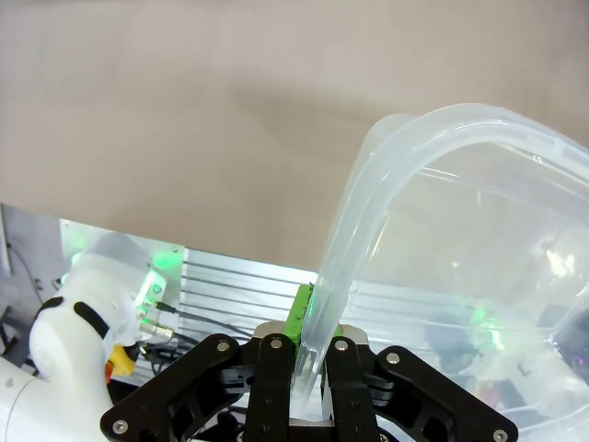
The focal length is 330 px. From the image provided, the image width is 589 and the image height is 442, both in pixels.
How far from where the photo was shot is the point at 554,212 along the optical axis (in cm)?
18.5

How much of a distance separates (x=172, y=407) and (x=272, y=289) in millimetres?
499

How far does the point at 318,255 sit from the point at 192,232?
0.148 meters

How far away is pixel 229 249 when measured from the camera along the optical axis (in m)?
0.379

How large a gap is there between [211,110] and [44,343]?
33.3cm

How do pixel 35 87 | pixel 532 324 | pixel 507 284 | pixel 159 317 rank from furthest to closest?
1. pixel 159 317
2. pixel 35 87
3. pixel 532 324
4. pixel 507 284

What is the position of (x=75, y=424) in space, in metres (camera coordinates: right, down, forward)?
(-0.223, 0.203, 0.243)

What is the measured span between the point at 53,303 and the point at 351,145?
1.367 ft

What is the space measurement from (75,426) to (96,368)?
0.086 metres

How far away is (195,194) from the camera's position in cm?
35.0

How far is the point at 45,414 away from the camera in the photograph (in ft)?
0.748

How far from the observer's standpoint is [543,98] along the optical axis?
0.319 meters

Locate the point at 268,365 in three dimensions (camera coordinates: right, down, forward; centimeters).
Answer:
(-0.8, 4.3, 9.7)

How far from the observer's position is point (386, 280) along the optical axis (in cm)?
21.4

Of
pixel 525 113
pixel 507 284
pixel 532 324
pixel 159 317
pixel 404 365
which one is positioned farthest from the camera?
pixel 159 317

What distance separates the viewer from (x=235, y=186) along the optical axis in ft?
1.144

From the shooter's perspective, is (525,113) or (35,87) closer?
(35,87)

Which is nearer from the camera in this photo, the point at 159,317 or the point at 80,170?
the point at 80,170

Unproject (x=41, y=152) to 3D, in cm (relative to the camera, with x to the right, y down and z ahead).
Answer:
(-30.5, -8.8, 31.3)

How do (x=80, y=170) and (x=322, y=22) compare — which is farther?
(x=80, y=170)

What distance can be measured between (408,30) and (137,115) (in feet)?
0.966

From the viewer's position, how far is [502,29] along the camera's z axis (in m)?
0.285

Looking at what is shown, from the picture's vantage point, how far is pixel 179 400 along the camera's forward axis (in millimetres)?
84
